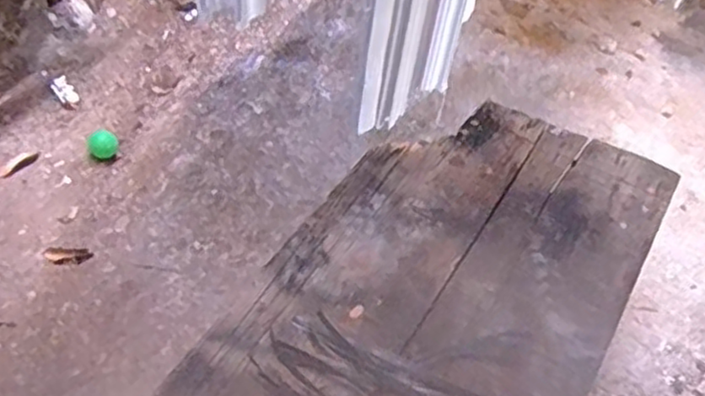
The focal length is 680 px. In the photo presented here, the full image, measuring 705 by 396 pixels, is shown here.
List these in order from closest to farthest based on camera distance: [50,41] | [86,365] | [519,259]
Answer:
[519,259] → [86,365] → [50,41]

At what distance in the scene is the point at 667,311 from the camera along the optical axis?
1.373 m

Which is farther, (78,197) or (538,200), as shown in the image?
(78,197)

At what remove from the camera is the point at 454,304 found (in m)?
0.754

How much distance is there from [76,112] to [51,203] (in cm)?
25.7

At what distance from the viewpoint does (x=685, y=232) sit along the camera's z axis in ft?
5.027

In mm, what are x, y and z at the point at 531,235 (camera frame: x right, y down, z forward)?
(219, 46, 827)

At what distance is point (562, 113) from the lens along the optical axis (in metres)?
1.786

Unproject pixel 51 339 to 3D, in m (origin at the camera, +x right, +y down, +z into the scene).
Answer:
(-0.560, 0.263, 1.262)

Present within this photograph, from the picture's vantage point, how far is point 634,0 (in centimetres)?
213.5

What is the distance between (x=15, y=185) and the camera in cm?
148.0

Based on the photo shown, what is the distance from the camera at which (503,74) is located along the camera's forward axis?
1.863m

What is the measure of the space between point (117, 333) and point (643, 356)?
1.004 m

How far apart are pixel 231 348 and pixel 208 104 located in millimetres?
1081

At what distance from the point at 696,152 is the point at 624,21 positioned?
21.84 inches

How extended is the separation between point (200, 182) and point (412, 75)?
1.765 feet

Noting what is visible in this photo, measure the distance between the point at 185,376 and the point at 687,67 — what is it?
1781 mm

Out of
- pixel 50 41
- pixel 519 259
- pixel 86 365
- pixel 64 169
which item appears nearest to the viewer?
pixel 519 259

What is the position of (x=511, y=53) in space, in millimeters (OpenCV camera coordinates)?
(449, -409, 1916)

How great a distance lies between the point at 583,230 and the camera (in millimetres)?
836

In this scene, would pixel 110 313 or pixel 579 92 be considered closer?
pixel 110 313

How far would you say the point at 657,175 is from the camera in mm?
890

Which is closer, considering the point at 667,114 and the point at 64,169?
the point at 64,169
